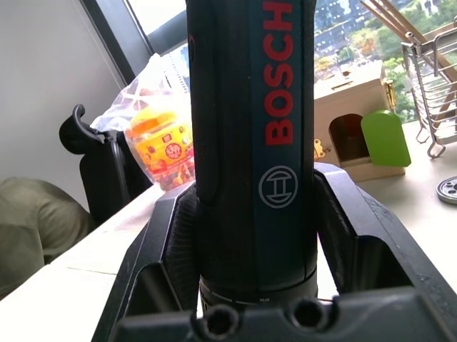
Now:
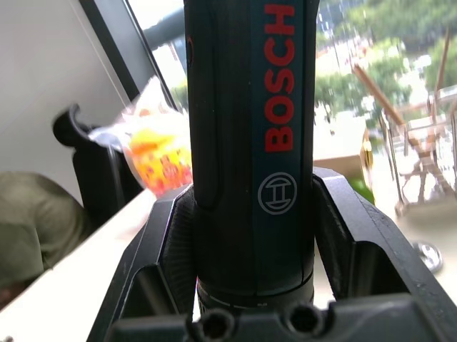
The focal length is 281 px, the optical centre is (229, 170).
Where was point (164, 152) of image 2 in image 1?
[167, 131]
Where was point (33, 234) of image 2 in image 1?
[36, 236]
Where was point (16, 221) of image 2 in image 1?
[18, 223]
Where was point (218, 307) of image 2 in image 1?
on the gripper
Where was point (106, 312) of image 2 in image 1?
on the gripper
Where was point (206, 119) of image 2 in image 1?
on the gripper
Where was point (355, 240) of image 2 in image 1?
on the gripper
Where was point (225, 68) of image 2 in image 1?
on the gripper
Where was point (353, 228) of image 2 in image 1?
on the gripper
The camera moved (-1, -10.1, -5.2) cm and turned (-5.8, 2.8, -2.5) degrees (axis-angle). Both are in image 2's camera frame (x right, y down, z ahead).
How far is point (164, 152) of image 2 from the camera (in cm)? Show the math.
Match in image 1: (167, 131)
Lens distortion: small
With the camera's turn undone = (167, 131) rotated by (5.8, -2.8, 2.5) degrees = (153, 98)
Disparity in y = 98 − 152 = -54 px
Pixels from centre = 98 − 170 = -72 px
Depth = (focal length × move down − pixels from centre × move ahead) / disparity = (281 × (-10.1) − (-72) × (-5.2)) / (-54) = (-2838.1 − 374.4) / (-54) = -3212.5 / (-54) = 59.5 cm
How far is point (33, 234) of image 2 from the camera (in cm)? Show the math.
Match in image 1: (36, 236)
Lens distortion: small
With the camera's turn undone = (36, 236) rotated by (5.8, -2.8, 2.5) degrees = (17, 200)
Disparity in y = 200 − 234 = -34 px
Pixels from centre = 200 − 170 = 30 px
Depth = (focal length × move down − pixels from centre × move ahead) / disparity = (281 × (-10.1) − 30 × (-5.2)) / (-34) = (-2838.1 − (-156)) / (-34) = -2682.1 / (-34) = 78.9 cm
